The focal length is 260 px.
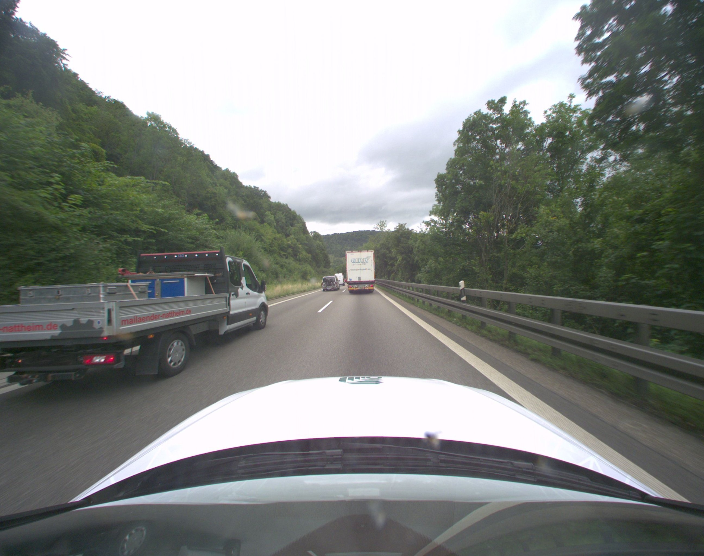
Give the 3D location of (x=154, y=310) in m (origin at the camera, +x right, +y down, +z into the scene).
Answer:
(-2.99, 0.50, 3.89)

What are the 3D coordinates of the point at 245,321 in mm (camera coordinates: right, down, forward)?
(-3004, 1199, 7094)

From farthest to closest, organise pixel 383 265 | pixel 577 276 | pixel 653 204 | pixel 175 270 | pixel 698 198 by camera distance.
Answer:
pixel 383 265
pixel 577 276
pixel 653 204
pixel 698 198
pixel 175 270

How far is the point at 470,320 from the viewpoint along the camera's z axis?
317 inches

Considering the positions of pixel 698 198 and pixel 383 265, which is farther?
pixel 383 265

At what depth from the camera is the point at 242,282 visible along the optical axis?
7.13 meters

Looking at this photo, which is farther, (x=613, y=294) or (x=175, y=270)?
(x=613, y=294)

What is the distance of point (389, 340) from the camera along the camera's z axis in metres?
6.16

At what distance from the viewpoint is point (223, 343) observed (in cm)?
579

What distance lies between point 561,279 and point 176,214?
750 inches

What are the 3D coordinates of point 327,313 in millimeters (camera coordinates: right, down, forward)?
(-1262, 1569, 11229)

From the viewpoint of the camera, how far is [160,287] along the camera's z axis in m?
4.68

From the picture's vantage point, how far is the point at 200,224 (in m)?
16.8

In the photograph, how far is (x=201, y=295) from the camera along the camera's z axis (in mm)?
5013

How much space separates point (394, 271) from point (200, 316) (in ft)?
208

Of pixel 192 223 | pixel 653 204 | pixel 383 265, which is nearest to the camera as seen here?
pixel 653 204

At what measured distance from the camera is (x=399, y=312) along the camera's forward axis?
37.4 feet

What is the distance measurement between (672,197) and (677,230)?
242 cm

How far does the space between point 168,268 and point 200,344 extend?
1532 mm

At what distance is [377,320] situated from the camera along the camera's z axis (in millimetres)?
9266

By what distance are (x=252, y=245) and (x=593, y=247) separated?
30886 mm

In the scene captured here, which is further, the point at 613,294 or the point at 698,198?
the point at 613,294

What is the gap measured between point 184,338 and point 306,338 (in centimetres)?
256
